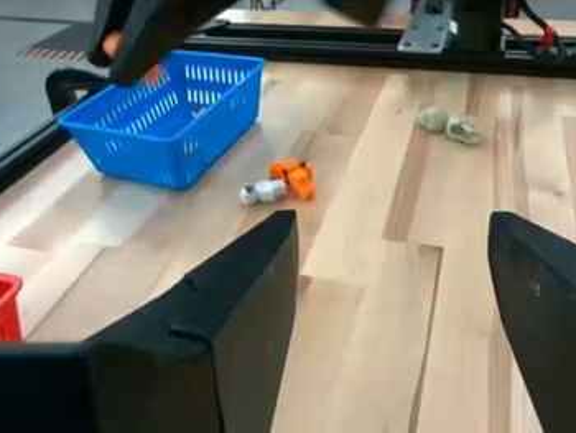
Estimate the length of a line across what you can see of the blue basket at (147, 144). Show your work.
Real span ≈ 16.6 cm
Edges: (97, 169), (263, 65)
Apparent span = √((263 - 97)² + (169 - 65)²) = 196 px
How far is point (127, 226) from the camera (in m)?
0.392
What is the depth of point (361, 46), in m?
0.616
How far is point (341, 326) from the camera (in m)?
0.306
